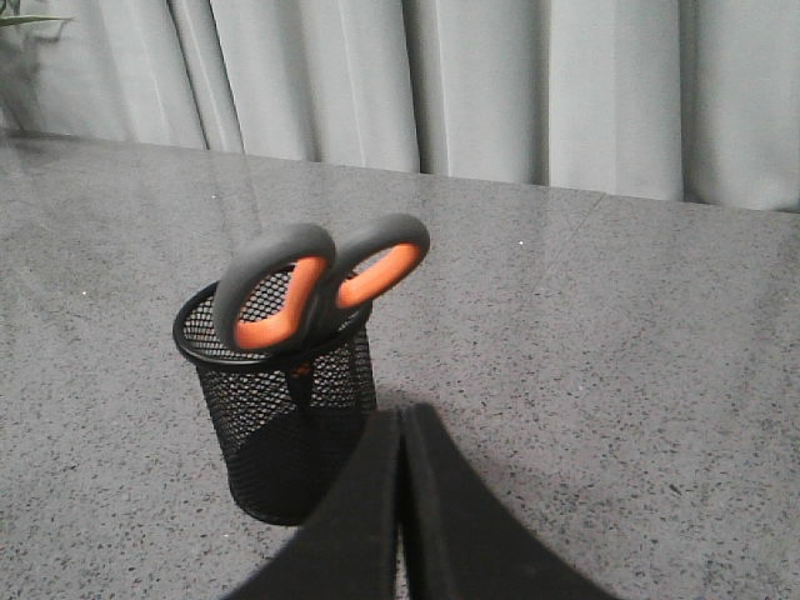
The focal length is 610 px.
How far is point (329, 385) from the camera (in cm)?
24.9
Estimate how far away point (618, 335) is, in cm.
40.0
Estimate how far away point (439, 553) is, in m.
0.07
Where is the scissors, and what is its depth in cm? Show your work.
Pixel: (326, 294)
Endpoints: (213, 319), (428, 236)
Size in the image = √((428 − 213)² + (319 − 236)²) = 230 px
True size ≈ 7.9 cm
Distance = focal length × true size / size in the image = 610 × 7.9 / 230 = 21.0 cm
